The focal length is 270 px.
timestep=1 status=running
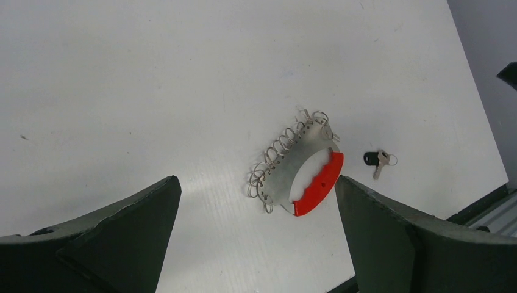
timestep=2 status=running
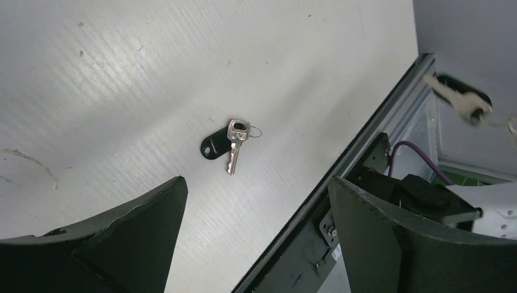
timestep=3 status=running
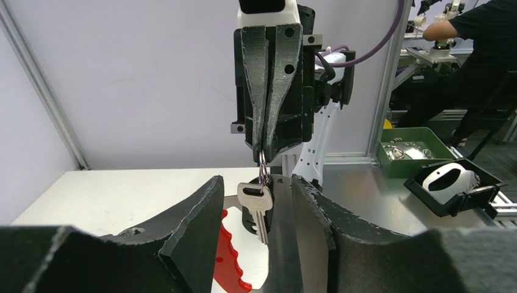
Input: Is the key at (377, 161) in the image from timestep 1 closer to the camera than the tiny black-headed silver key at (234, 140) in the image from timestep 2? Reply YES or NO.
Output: NO
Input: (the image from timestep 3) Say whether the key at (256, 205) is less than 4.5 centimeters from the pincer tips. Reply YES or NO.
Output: YES
